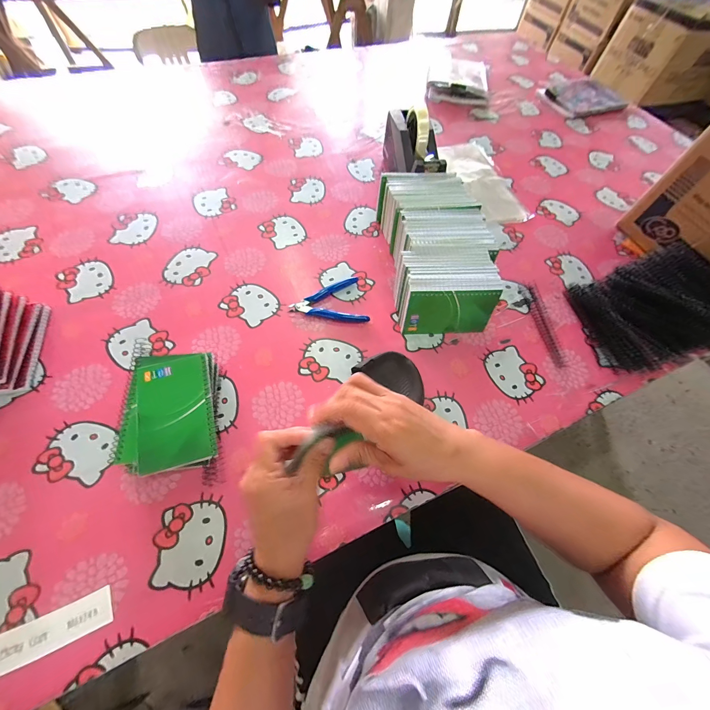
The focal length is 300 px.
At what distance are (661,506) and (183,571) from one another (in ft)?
5.199

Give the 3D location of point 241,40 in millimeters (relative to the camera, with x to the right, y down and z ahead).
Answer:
(-469, -1301, 1250)

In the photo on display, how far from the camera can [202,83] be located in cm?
79.0

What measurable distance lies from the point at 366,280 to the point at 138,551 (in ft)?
1.491

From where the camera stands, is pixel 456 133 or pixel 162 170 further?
pixel 456 133

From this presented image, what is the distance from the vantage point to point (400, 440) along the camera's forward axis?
229 mm

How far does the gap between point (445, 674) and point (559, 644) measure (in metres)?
0.077

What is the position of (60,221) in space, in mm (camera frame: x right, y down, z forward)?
(-513, -233, 527)

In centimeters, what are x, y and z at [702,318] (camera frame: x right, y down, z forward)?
(50.3, -5.3, 43.8)

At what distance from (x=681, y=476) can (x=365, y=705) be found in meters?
1.710

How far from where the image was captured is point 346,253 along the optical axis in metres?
0.535

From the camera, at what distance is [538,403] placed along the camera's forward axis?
0.428 meters

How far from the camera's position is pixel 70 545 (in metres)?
0.316

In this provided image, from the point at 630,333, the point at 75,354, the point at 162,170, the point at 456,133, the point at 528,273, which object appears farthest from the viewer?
the point at 456,133

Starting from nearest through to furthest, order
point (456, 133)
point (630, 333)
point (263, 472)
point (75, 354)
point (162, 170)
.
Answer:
point (263, 472), point (75, 354), point (630, 333), point (162, 170), point (456, 133)

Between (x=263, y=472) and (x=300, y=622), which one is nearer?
(x=263, y=472)

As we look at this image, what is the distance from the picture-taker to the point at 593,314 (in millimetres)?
482

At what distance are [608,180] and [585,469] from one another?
1.038 metres

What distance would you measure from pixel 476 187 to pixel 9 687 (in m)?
0.945

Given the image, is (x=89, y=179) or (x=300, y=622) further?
(x=89, y=179)

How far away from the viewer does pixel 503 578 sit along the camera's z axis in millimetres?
365

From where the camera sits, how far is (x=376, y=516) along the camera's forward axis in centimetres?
35.1

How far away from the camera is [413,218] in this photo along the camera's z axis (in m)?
0.469
